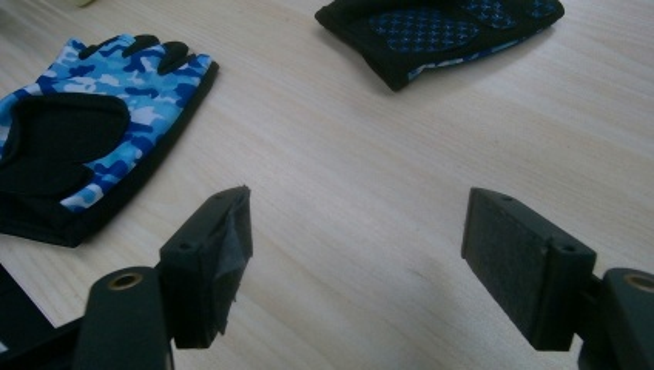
range to pixel x=272, y=111 (cm) = 16.5
more remote of pixel x=367, y=19 and pixel x=437, y=187 = pixel x=367, y=19
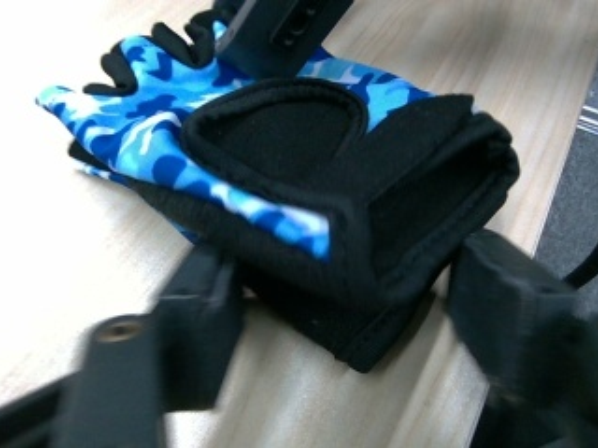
range to pixel x=15, y=178 (cm) = 13.3
